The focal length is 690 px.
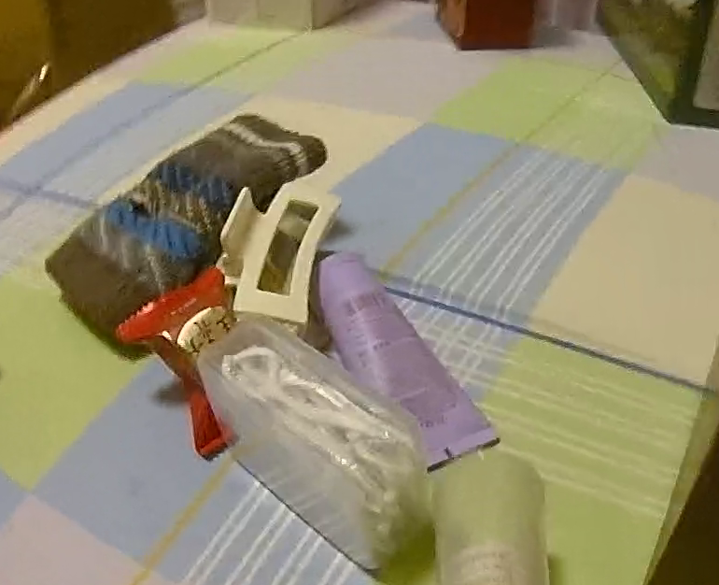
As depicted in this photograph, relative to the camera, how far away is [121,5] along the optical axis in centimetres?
128.1

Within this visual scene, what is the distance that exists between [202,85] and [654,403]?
1.514 ft

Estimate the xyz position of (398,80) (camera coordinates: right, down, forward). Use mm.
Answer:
(25, -172, 550)

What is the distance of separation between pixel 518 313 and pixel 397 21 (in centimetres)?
46.8

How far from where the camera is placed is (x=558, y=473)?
0.808ft

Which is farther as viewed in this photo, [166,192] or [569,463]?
[166,192]

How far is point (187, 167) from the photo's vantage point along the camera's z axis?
36.2cm

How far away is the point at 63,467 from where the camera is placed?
0.27 meters

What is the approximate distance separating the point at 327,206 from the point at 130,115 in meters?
0.29

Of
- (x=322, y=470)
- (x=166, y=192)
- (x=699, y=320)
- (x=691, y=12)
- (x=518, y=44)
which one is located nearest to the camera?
(x=322, y=470)

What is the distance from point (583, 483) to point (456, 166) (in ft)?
0.79

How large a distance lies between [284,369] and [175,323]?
7.0 centimetres

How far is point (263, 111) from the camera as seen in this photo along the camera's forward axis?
51.9cm

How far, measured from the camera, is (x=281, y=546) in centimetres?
23.0

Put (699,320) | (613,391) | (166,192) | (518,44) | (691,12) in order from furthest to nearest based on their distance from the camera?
1. (518,44)
2. (691,12)
3. (166,192)
4. (699,320)
5. (613,391)

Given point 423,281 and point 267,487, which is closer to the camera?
point 267,487

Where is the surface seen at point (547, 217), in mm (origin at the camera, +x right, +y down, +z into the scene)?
(103, -44, 382)

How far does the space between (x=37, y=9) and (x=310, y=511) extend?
1188 mm

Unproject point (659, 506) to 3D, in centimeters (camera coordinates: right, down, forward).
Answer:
(10.9, 7.7, 23.0)

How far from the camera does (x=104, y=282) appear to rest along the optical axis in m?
0.32

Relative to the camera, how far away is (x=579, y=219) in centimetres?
37.9

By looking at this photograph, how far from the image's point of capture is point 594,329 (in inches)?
12.11
